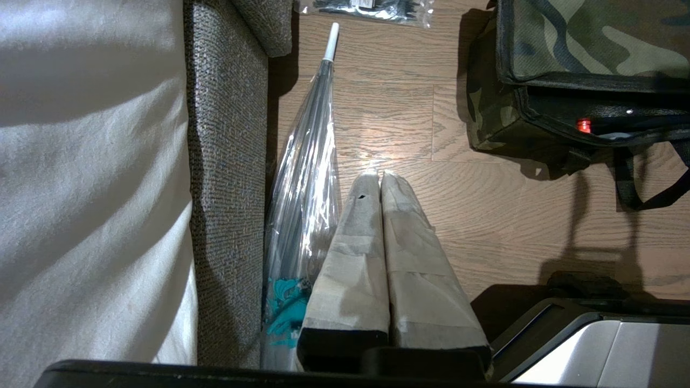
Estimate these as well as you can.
Seen from the camera, the surface at [467, 234] lies at a depth of 59.1 cm.
Seen from the camera, the surface at [109, 26] lies at a depth of 17.8 cm.
Seen from the camera, the surface at [410, 150] lies at a depth of 59.2 cm.
Seen from the camera, the surface at [521, 157] lies at a depth of 57.6 cm.
Seen from the camera, the surface at [159, 305] lies at a depth of 22.2 cm.
Seen from the camera, the surface at [616, 112] lies at a depth of 44.2 cm.
